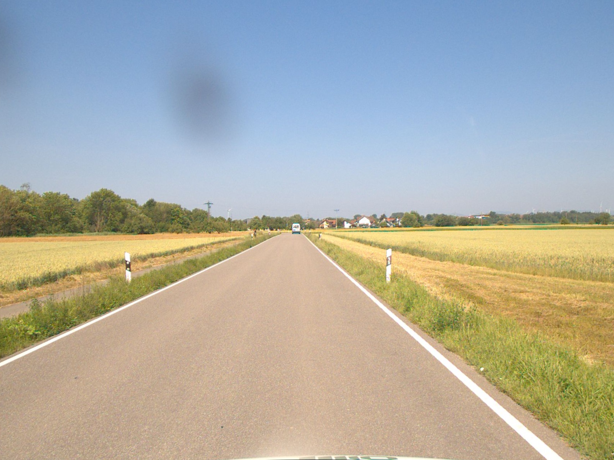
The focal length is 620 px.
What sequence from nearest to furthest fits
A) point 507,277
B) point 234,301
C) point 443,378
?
point 443,378, point 234,301, point 507,277

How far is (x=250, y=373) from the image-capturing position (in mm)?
6590

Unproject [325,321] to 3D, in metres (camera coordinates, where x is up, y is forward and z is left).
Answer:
(-1.46, 10.38, -0.32)

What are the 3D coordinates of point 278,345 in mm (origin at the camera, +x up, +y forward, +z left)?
(-1450, 8174, 376)

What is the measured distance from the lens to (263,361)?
7.18m

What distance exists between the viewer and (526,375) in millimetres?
6281

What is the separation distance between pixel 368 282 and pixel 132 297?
6441 mm

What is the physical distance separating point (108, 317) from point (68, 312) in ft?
3.83

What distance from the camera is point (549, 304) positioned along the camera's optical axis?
1734cm

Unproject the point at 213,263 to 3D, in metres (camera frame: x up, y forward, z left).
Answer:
(-1.52, 29.82, 4.50)

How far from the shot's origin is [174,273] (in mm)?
20890

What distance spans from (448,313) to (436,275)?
16.5 meters

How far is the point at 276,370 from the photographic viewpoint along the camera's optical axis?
22.2ft

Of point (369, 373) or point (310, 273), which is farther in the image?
point (310, 273)

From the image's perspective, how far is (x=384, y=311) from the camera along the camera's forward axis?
11.6m

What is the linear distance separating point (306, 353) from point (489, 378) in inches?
92.2

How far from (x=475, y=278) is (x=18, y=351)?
19480 mm

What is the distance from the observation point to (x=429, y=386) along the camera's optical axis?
6151 mm

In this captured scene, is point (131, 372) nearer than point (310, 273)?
Yes

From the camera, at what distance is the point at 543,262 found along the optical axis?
26.6 m

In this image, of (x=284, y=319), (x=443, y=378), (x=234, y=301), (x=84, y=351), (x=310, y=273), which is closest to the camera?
(x=443, y=378)

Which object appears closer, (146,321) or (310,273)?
(146,321)

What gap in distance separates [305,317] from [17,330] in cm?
455
